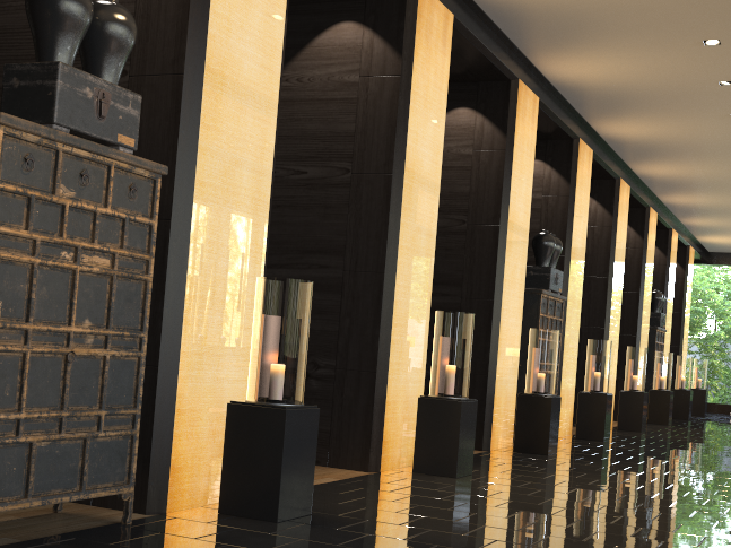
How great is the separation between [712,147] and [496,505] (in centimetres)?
954

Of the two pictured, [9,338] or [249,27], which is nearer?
[9,338]

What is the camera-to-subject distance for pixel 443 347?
8474mm

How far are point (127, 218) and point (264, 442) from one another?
58.8 inches

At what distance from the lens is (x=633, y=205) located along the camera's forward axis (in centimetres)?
1886

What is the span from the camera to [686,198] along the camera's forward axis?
19.2 meters

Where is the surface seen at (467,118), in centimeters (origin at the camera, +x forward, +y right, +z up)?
(1138, 115, 176)

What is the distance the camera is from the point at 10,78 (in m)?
4.82

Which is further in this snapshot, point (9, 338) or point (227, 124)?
point (227, 124)

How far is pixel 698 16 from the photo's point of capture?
9436 millimetres

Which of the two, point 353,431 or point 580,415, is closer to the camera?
point 353,431

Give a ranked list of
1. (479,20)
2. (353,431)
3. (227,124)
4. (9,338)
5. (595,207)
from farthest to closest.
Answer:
(595,207), (479,20), (353,431), (227,124), (9,338)

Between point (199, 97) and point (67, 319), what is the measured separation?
5.42ft

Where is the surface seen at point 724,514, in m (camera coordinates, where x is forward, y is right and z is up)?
(7.31, 2.69, -1.80)

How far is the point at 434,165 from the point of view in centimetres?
912

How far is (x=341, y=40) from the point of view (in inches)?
346

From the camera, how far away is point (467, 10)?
9.70 metres

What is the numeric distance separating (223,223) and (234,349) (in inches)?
31.4

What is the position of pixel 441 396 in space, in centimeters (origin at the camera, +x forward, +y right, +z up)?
(844, 64, -104)

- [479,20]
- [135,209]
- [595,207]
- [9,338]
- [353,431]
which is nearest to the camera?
[9,338]

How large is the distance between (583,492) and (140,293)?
4.32 meters

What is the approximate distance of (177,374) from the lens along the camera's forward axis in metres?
5.75

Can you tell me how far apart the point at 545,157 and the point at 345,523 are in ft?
30.0
